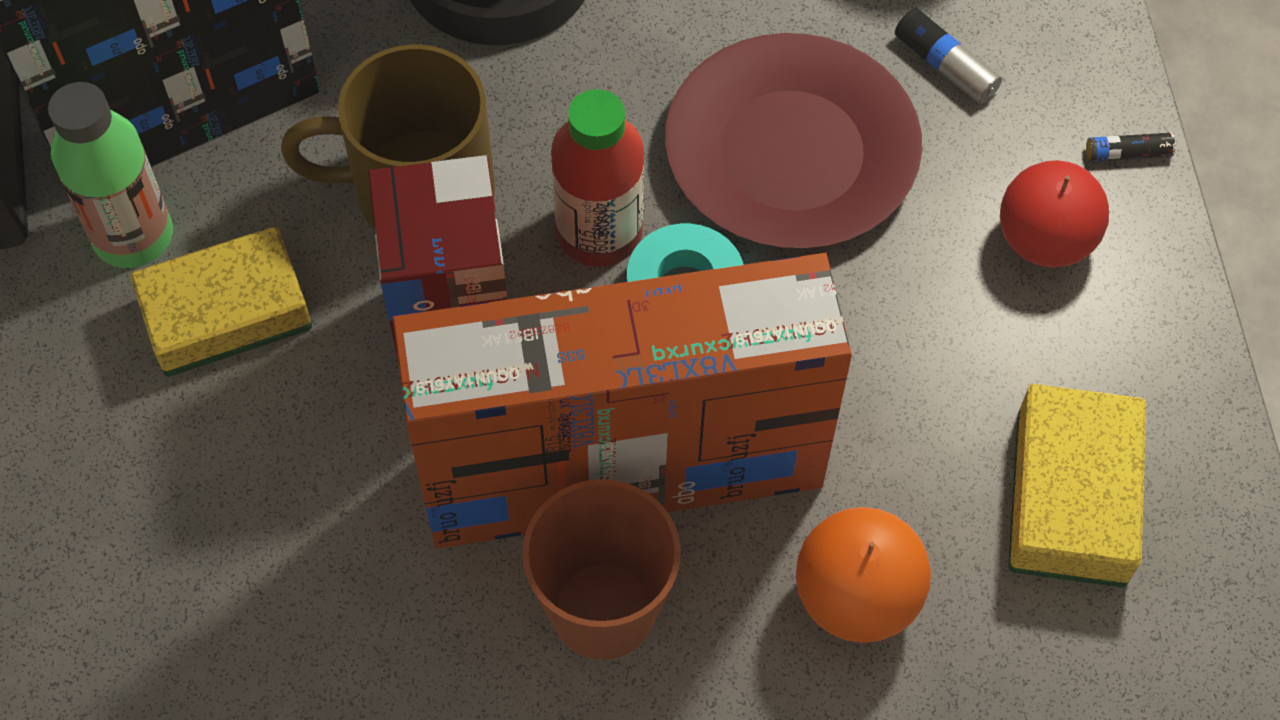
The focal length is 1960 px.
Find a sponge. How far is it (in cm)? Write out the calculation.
Pixel: (1078, 486)
Edge pixels: (1073, 580), (1085, 390)
Span in pixels = √((1085 − 1073)² + (580 − 390)²) = 190 px
Real span ≈ 10.3 cm
Depth = focal length × real span / span in pixels = 1960 × 10.3 / 190 = 106.3 cm
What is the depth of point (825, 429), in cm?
100.1
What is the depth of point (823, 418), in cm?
98.8
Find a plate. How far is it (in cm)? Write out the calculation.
Pixel: (793, 140)
Edge pixels: (665, 140), (921, 140)
Span in pixels = 921 − 665 = 256 px
Real span ≈ 15.0 cm
Depth = focal length × real span / span in pixels = 1960 × 15.0 / 256 = 114.8 cm
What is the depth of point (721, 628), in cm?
103.2
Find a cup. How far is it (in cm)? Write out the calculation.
Pixel: (601, 565)
Edge pixels: (559, 636), (634, 486)
Span in pixels = √((634 − 559)² + (636 − 486)²) = 168 px
Real span ≈ 8.4 cm
Depth = focal length × real span / span in pixels = 1960 × 8.4 / 168 = 98.0 cm
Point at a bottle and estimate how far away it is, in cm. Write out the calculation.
Pixel: (598, 181)
Edge pixels: (552, 177), (643, 177)
Span in pixels = 643 − 552 = 91 px
Real span ≈ 5.0 cm
Depth = focal length × real span / span in pixels = 1960 × 5.0 / 91 = 107.7 cm
